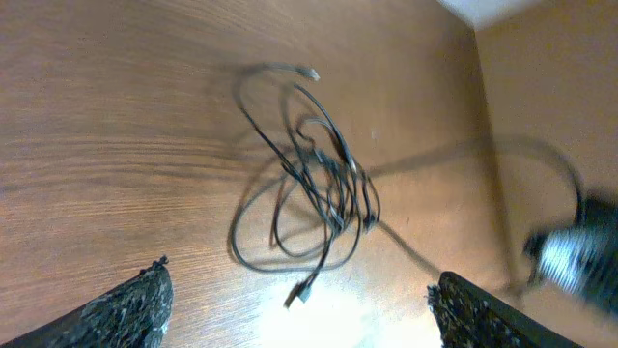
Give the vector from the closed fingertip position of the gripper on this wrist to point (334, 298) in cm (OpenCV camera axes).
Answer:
(3.1, 11.6, 28.4)

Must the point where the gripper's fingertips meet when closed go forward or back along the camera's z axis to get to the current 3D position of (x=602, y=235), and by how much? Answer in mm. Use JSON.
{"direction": "forward", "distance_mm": 58}

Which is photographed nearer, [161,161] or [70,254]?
[70,254]

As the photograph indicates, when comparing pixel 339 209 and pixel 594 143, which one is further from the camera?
pixel 594 143

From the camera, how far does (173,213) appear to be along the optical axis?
27.1 cm

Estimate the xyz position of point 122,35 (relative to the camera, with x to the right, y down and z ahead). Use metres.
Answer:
(-0.159, -0.118, 0.264)

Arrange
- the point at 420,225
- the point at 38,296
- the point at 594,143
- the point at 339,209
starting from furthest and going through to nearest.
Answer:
the point at 594,143 > the point at 420,225 > the point at 339,209 > the point at 38,296

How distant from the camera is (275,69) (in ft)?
1.22

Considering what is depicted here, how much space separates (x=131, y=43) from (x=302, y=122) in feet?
0.63

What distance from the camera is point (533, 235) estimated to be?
160 mm

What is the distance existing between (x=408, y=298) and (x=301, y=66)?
14.79 inches

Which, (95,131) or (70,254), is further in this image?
(95,131)

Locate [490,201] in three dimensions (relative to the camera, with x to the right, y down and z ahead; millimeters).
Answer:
(439, 65, 758)

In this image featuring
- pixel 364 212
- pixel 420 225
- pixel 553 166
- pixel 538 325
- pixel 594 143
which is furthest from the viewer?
pixel 553 166

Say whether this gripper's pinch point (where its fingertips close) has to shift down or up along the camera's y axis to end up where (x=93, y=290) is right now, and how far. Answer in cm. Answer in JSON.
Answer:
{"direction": "down", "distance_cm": 5.1}

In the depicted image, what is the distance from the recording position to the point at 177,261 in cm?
26.7

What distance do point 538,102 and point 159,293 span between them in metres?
0.93

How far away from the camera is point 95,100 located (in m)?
0.24

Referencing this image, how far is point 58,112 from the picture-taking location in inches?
8.97

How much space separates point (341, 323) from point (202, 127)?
279 mm

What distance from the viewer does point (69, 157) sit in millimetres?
228

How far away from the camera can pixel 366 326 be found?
41.0 cm

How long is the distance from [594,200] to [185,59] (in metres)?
0.34

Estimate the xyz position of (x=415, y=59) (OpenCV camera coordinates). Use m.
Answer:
(0.207, -0.225, 0.610)

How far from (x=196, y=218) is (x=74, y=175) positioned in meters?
0.10

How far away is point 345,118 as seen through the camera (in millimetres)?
441

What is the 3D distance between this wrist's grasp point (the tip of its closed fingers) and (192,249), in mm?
212
